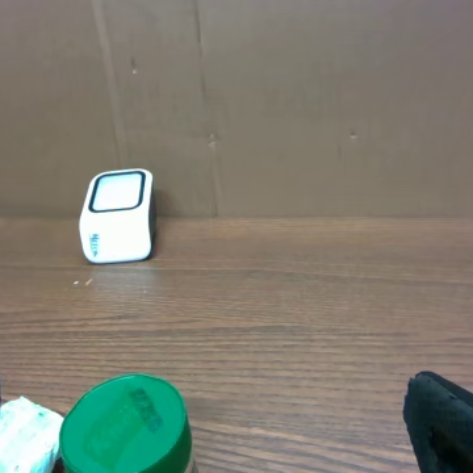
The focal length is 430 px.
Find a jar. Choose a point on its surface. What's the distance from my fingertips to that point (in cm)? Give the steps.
Where the fingertips would meet: pixel (203, 391), depth ≈ 9.5 cm
Jar: pixel (124, 435), depth ≈ 21.2 cm
Forward = object depth − fingertip depth = 21.2 − 9.5 = 11.7 cm
Right of the fingertips ≈ -4.0 cm
Down from the fingertips ≈ 6.5 cm
Straight-line distance = √(forward² + right² + down²) = √(11.7² + (-4.0)² + 6.5²) = 14.0 cm
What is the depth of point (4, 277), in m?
0.55
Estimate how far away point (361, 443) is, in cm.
28.3
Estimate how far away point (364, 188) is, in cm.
58.3
